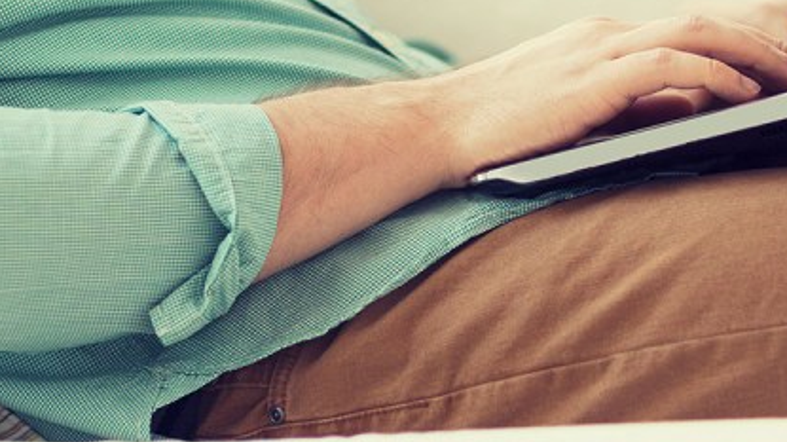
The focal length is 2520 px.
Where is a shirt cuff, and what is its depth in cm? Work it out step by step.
Location: (232, 200)
Opposite edges: (209, 323), (232, 105)
Span in pixels = sqrt((232 - 209)**2 + (323 - 105)**2) = 219 px
Real span ~ 9.7 cm
Distance = focal length * real span / span in pixels = 2520 * 9.7 / 219 = 111.6 cm
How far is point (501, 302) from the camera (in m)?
1.113
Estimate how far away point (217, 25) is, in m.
1.286
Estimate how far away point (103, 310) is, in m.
1.100
